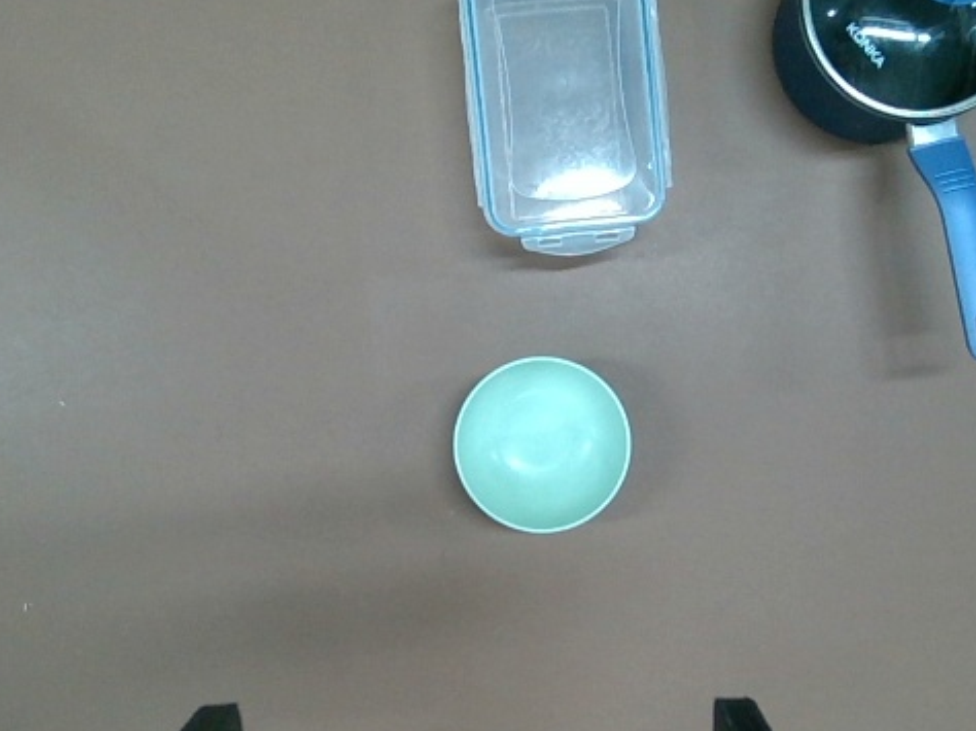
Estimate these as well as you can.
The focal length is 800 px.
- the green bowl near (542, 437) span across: 14.0 cm
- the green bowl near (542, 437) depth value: 65.1 cm
